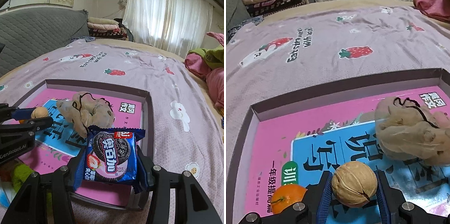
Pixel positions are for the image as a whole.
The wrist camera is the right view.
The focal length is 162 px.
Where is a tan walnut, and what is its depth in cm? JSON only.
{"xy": [354, 184], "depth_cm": 10.1}
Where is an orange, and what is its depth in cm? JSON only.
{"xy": [287, 198], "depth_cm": 11.2}
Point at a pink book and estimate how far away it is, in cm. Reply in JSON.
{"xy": [295, 138], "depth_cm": 18.9}
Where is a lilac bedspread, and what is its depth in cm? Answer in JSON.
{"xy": [332, 41], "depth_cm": 36.5}
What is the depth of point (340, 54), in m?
0.32
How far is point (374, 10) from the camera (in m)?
0.58
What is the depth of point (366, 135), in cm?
18.0
